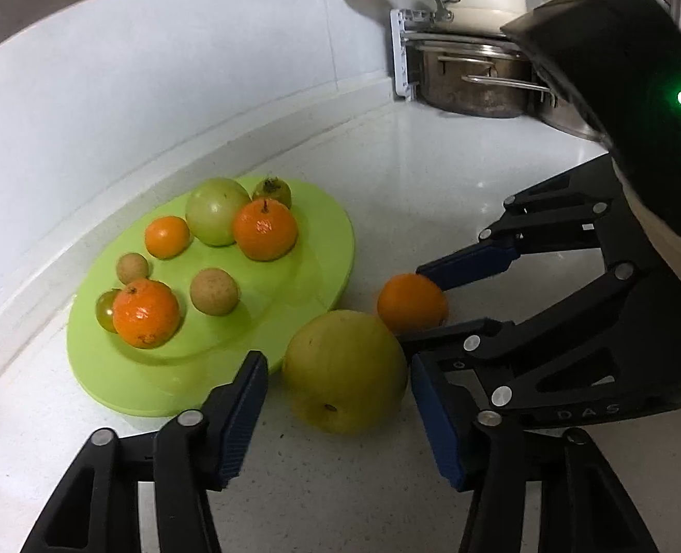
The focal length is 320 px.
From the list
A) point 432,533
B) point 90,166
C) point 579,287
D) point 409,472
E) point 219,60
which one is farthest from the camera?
point 219,60

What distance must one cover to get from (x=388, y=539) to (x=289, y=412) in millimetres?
74

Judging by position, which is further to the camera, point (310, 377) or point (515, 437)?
point (310, 377)

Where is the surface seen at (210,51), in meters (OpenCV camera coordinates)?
(-0.130, -0.226, 0.240)

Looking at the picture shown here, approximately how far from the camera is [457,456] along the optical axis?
0.063m

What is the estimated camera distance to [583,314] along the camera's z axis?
0.244ft

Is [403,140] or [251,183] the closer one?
[251,183]

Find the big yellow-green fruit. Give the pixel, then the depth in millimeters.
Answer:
[345, 371], 102 millimeters

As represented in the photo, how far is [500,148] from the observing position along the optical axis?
31.6 cm

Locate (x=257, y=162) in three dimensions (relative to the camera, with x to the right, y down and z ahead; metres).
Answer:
(-0.094, -0.128, 0.335)

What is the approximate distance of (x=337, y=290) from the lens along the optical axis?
16.1 centimetres

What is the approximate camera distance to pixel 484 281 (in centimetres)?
17.7

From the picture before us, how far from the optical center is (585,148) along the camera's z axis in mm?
320

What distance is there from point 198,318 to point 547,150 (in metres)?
0.410

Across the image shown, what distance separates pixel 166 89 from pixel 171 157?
0.225 feet

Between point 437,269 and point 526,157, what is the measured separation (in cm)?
25.3

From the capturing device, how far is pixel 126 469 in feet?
0.187

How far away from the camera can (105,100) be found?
187 mm
